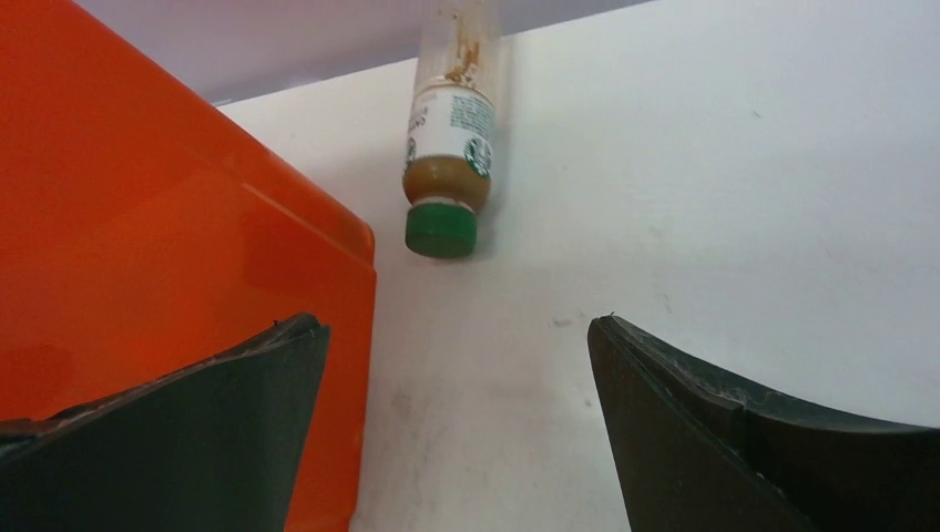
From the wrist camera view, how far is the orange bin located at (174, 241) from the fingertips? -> The fingertips are 12.5 cm from the orange bin located at (174, 241).
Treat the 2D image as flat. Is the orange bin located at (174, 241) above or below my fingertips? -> The orange bin located at (174, 241) appears above the fingertips in the 2D image.
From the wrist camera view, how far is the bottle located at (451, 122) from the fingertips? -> The fingertips are 15.5 cm from the bottle located at (451, 122).
